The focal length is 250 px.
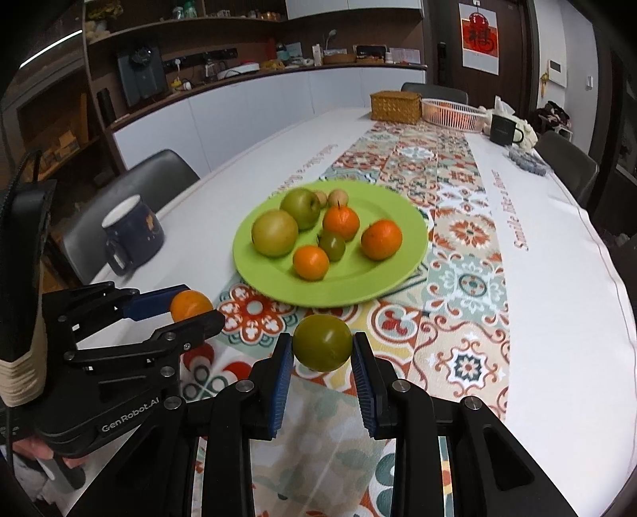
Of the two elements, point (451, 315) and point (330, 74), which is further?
point (330, 74)

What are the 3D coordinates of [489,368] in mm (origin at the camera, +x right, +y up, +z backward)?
(138, -79, -158)

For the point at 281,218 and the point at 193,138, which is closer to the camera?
the point at 281,218

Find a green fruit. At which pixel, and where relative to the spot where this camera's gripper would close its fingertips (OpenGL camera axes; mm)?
(323, 343), offset (-1, 5, 22)

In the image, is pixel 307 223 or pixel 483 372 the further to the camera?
pixel 307 223

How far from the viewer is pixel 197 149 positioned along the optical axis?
929 mm

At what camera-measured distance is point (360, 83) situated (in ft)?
4.624

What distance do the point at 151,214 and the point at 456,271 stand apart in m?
0.413

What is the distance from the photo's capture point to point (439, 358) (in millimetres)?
174

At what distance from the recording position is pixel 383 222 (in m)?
0.227

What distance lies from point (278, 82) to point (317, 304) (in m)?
1.648

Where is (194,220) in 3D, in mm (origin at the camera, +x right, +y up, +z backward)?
(-215, 90, -366)

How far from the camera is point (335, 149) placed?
1.676 feet

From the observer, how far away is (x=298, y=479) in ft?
0.405

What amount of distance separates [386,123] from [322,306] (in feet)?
2.418

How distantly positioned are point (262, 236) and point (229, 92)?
121.4 centimetres

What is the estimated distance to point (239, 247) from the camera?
0.868 feet

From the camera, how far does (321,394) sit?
0.550 ft
